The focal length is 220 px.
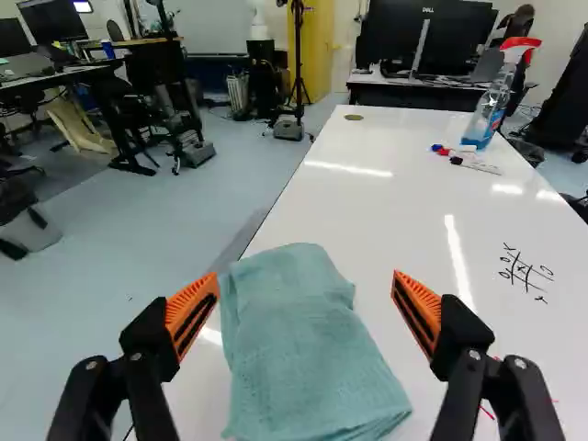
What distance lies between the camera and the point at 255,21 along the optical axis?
249.1cm

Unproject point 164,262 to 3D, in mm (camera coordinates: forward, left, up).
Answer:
(1321, 834, -197)

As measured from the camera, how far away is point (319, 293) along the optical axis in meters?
0.239

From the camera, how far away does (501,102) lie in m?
0.569

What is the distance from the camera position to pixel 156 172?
2145mm

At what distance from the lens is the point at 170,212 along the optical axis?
1676 millimetres

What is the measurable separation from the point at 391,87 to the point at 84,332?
234.5cm

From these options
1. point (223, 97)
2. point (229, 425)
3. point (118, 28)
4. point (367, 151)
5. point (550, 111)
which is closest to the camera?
point (229, 425)

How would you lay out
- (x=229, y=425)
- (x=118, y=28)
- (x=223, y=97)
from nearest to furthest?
(x=229, y=425)
(x=118, y=28)
(x=223, y=97)

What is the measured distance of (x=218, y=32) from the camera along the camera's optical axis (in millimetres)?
3736

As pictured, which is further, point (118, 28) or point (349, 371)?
point (118, 28)

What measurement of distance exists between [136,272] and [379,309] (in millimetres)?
1467

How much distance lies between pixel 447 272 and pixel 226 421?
12.51 inches

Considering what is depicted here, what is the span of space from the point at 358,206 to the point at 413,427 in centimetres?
32.6

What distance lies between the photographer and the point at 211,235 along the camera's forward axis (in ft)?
4.869

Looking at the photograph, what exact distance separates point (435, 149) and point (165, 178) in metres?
2.208

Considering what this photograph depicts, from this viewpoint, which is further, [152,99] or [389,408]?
[152,99]

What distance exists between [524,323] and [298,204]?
0.360m

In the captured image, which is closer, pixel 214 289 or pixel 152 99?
pixel 214 289

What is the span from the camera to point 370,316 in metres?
0.259

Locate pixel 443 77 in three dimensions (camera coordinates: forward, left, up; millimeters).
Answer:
(1740, -1128, 1226)

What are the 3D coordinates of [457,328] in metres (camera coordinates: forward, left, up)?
(0.105, -0.075, -0.048)

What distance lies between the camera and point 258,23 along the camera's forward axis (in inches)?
97.78
